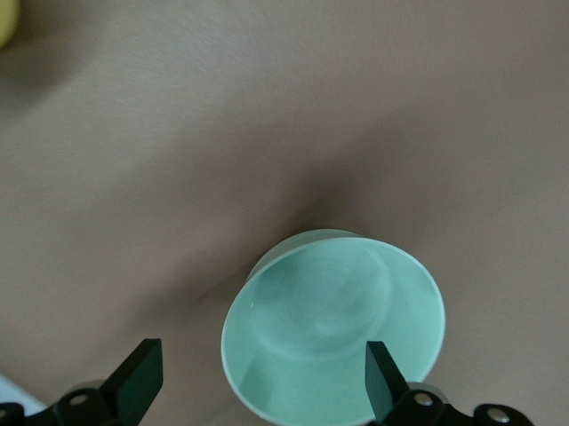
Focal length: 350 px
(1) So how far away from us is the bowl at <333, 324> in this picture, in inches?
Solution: 8.7 inches.
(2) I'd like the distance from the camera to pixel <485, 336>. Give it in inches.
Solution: 9.5 inches.
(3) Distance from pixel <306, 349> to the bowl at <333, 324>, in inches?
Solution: 0.9 inches.
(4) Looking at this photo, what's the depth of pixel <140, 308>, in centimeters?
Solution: 20.3 centimeters.
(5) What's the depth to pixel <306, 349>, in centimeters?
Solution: 21.9 centimeters.
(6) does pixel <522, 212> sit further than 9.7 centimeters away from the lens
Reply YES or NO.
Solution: YES.
